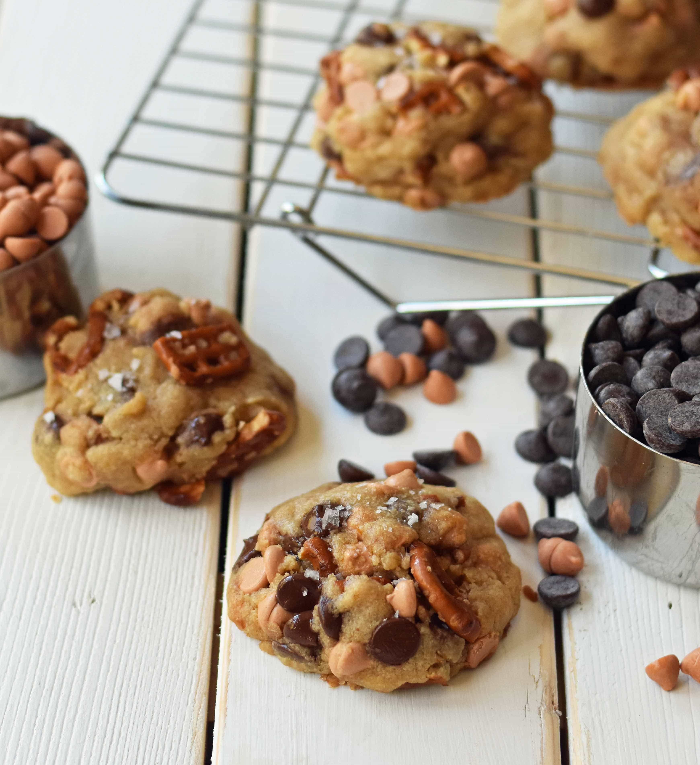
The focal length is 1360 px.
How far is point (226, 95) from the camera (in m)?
0.46
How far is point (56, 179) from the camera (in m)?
0.36
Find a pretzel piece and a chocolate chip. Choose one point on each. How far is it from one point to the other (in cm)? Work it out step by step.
Pretzel piece: pixel (203, 353), depth ≈ 34.6 cm
Chocolate chip: pixel (394, 641), depth ≈ 29.4 cm
Difference in the image plane ≈ 7.9 cm
Depth difference = 34.6 - 29.4 = 5.2 cm
Straight-line distance = sqrt(difference in the image plane^2 + depth difference^2) = sqrt(7.9^2 + 5.2^2) = 9.5 cm
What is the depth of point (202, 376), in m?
0.34
